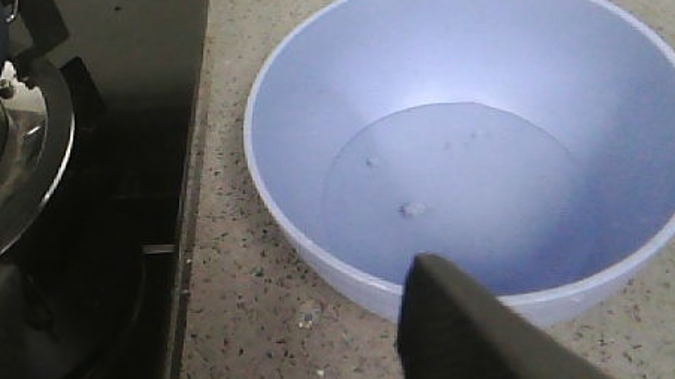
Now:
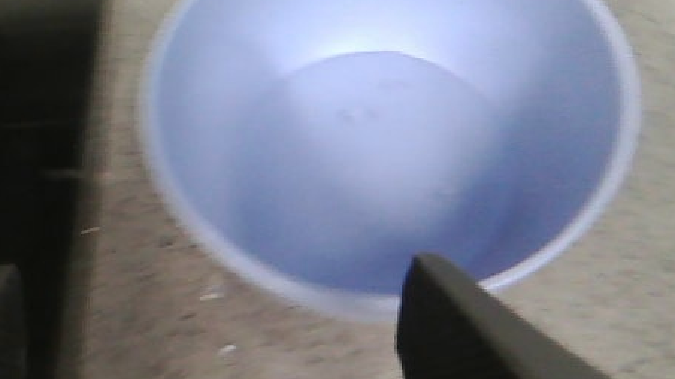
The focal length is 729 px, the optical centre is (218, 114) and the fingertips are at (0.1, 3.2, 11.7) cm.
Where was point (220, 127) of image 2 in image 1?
[310, 167]
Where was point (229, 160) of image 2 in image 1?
[319, 196]
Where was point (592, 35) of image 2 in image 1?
[664, 80]
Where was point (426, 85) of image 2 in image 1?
[504, 132]
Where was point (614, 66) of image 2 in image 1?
out of view
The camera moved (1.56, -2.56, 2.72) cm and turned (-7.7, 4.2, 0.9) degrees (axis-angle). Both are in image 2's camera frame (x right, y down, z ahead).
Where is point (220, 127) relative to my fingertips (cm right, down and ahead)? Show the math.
Same point in image 1: (310, 167)
Lens distortion: small
Corrected for the turn = (310, 167) rotated by (7.7, -4.2, -0.9) degrees = (256, 68)
Parallax in y = 68 − 127 = -59 px
Pixels from centre = 68 − 114 = -46 px
Depth = (focal length × move down − pixels from centre × move ahead) ÷ parallax = (729 × (-2.56) − (-46) × 2.72) ÷ (-59) = (-1866.24 − (-125.12)) ÷ (-59) = -1741.12 ÷ (-59) = 29.5 cm
Right of the camera = (x − centre x) × depth ÷ focal length = (220 − 218) × 29.5 ÷ 729 = 0.1 cm
Down from the camera = (y − centre y) × depth ÷ focal length = (127 − 114) × 29.5 ÷ 729 = 0.5 cm
From the fingertips = (right, down, depth) − fingertips = (0.1, 0.5, 29.5) − (0.1, 3.2, 11.7) = (0.0, -2.7, 17.8) cm
Between the fingers? no
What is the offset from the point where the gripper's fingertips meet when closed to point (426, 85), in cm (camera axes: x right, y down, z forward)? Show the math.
Same point in image 1: (504, 132)
Lens distortion: small
Corrected for the turn = (504, 132) rotated by (7.7, -4.2, -0.9) degrees = (445, 30)
Parallax in y = 30 − 85 = -55 px
Pixels from centre = 30 − 114 = -84 px
Depth = (focal length × move down − pixels from centre × move ahead) ÷ parallax = (729 × (-2.56) − (-84) × 2.72) ÷ (-55) = (-1866.24 − (-228.48)) ÷ (-55) = -1637.76 ÷ (-55) = 29.8 cm
Right of the camera = (x − centre x) × depth ÷ focal length = (426 − 218) × 29.8 ÷ 729 = 8.5 cm
Down from the camera = (y − centre y) × depth ÷ focal length = (85 − 114) × 29.8 ÷ 729 = -1.2 cm
From the fingertips = (right, down, depth) − fingertips = (8.5, -1.2, 29.8) − (0.1, 3.2, 11.7) = (8.4, -4.4, 18.1) cm
Between the fingers? no
